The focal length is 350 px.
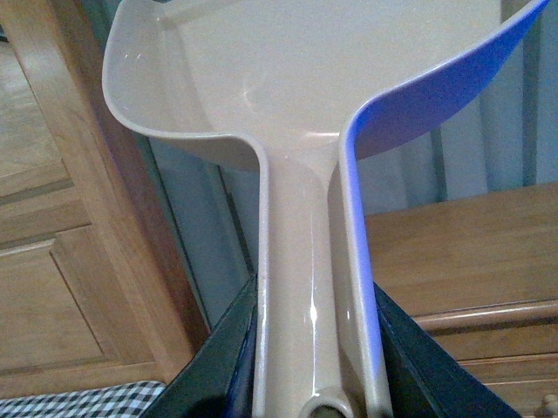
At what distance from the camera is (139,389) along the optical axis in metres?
0.496

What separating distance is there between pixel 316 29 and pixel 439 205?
0.722 m

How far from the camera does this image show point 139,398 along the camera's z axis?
479mm

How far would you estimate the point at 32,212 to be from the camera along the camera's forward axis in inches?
17.16

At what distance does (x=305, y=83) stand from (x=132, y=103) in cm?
9.8

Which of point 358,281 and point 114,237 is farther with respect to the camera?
point 114,237

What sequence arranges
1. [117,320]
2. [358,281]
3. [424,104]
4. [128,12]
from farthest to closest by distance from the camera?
1. [117,320]
2. [128,12]
3. [424,104]
4. [358,281]

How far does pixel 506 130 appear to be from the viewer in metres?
0.749

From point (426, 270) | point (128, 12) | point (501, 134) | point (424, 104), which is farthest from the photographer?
point (501, 134)

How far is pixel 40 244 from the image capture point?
0.453 metres

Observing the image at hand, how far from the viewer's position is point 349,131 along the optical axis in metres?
0.095

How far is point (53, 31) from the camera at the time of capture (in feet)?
1.131

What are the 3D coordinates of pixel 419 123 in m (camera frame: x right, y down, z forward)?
(0.048, -0.031, 0.117)

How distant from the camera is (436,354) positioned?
0.068m

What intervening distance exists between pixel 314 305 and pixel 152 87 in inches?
7.38

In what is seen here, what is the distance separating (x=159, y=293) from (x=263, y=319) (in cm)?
40.5

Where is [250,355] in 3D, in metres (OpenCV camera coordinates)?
(-0.006, 0.029, 0.071)

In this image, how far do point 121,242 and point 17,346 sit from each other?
0.293m

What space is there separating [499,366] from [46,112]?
2.221ft

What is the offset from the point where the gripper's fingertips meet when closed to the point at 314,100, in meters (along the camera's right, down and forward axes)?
(0.011, -0.083, 0.088)

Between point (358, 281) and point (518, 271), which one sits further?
point (518, 271)

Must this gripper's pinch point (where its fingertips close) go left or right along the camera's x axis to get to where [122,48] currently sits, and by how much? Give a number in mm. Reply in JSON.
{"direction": "left", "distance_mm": 104}

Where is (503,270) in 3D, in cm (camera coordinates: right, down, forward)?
(34.9, 8.8, 53.5)

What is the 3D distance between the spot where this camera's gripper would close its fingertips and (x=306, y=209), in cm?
2.3

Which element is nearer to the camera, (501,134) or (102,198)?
(102,198)

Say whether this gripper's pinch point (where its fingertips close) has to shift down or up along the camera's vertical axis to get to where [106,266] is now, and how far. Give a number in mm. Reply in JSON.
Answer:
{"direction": "down", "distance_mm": 47}

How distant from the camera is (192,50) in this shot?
0.780 ft
